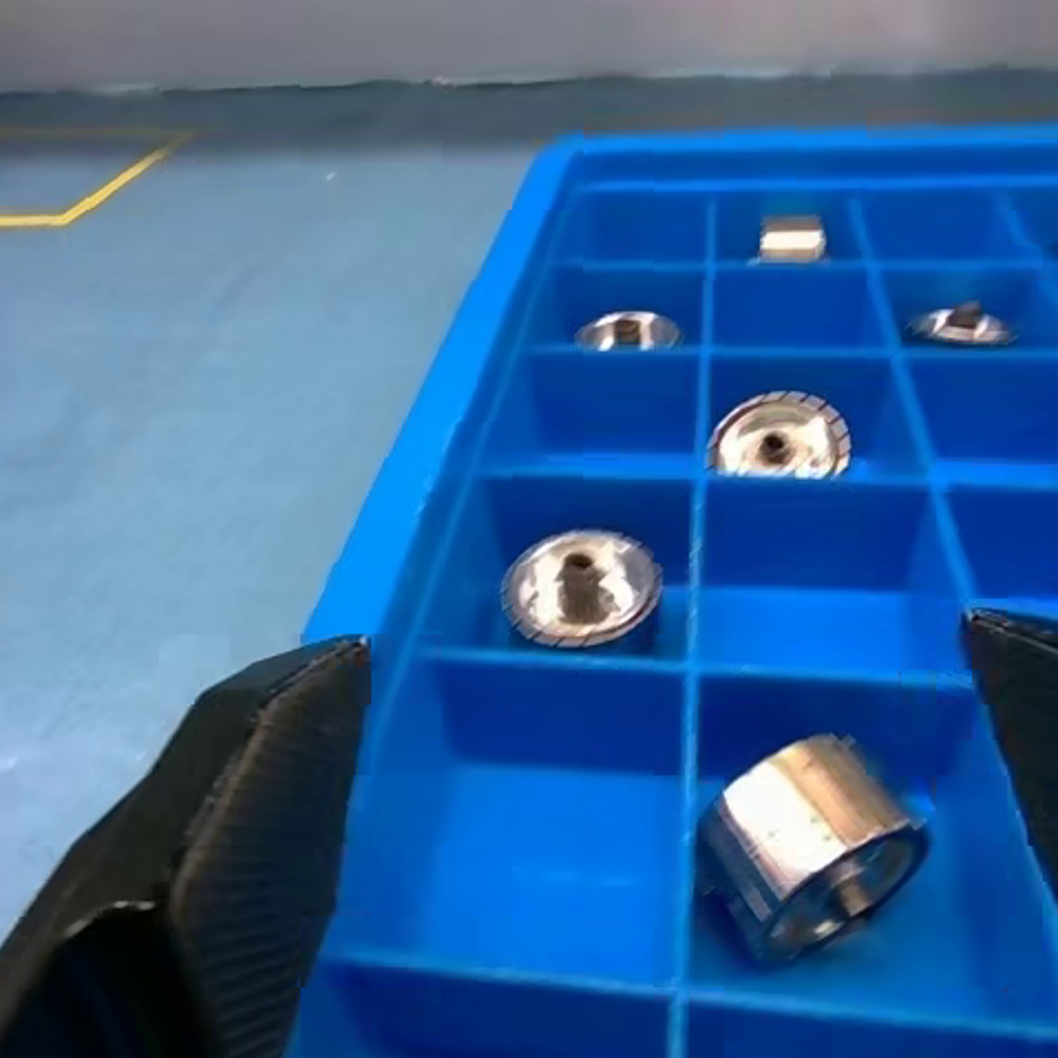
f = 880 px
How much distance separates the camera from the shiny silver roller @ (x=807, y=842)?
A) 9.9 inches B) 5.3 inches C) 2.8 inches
B
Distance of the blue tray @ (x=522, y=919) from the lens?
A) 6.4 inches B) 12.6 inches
A
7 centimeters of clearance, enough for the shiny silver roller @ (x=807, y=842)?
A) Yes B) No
A
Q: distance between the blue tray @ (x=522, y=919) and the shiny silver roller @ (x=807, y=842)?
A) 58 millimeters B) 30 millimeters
A
